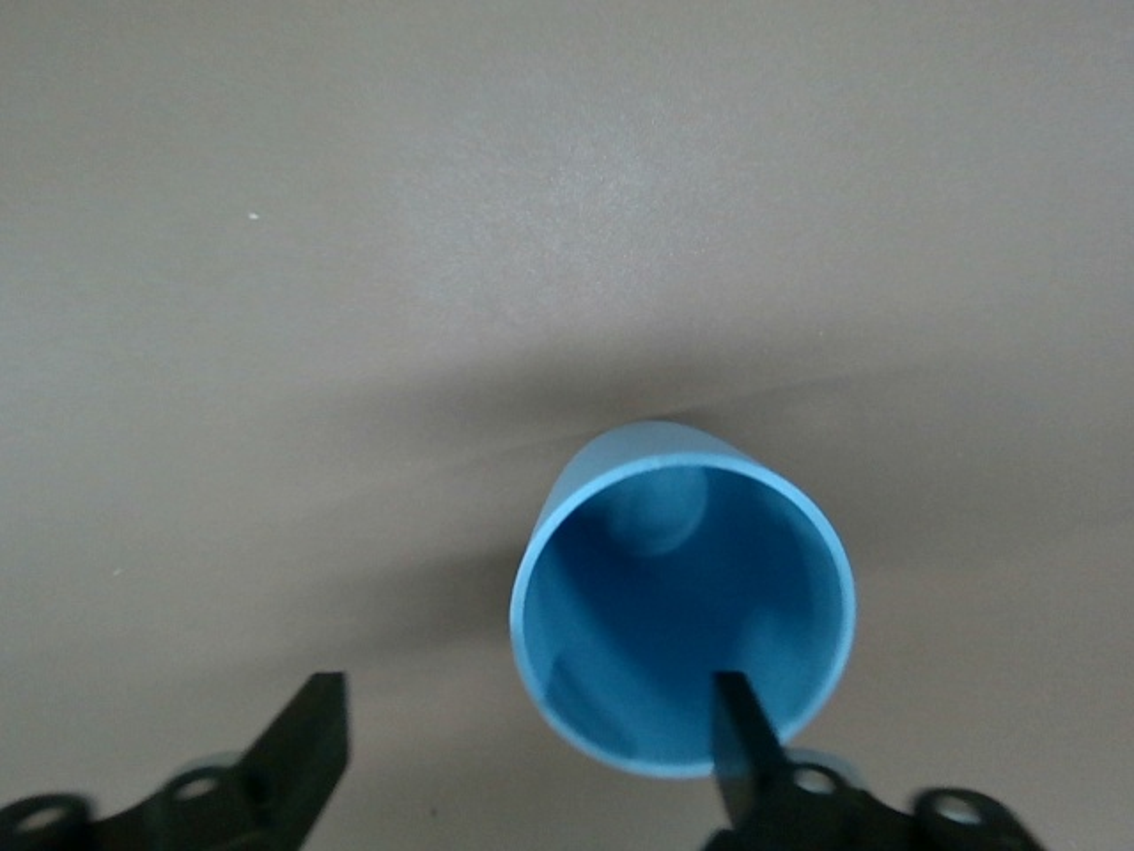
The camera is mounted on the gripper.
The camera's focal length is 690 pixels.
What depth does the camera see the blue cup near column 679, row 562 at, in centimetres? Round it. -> The blue cup near column 679, row 562 sits about 25 cm away.
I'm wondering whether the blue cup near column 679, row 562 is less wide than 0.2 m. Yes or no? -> yes
